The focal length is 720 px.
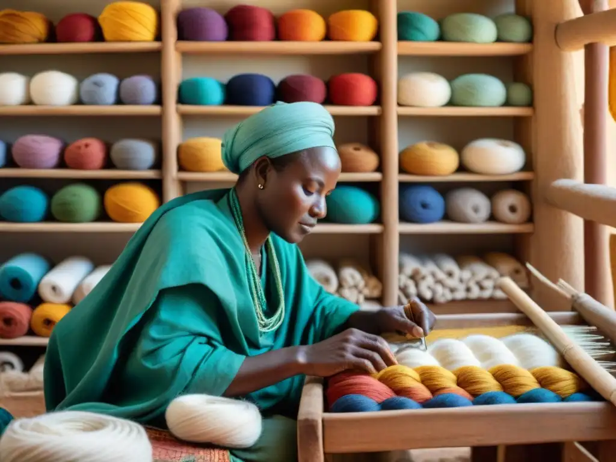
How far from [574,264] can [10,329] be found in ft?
8.43

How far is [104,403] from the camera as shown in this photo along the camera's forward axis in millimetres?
1558

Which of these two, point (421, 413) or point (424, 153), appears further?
point (424, 153)

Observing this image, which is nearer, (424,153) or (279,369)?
(279,369)

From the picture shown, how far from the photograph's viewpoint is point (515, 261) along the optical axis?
3.47m

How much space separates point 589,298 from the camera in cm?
185

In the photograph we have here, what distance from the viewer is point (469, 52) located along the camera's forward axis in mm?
3352

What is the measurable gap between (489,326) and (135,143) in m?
2.04

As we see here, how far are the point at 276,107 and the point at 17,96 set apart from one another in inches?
85.6

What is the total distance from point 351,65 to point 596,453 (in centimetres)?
230

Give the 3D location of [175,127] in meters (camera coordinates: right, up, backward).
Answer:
(-0.61, 0.47, -3.33)

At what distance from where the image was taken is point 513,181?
368 centimetres

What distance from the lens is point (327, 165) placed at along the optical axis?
5.39ft

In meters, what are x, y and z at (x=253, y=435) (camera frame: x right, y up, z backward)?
(-0.11, -0.40, -1.40)

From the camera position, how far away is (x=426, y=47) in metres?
3.31

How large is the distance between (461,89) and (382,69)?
1.24 feet

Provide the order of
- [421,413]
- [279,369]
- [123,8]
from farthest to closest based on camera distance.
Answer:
[123,8] → [279,369] → [421,413]

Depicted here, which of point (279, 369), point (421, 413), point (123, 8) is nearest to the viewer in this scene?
point (421, 413)

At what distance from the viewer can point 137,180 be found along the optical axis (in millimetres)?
3482

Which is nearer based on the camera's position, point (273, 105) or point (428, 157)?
point (273, 105)

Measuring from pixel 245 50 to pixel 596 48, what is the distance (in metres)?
1.50

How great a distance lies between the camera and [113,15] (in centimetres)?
326

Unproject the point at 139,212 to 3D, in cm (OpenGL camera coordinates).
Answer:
(-77, 9, -330)
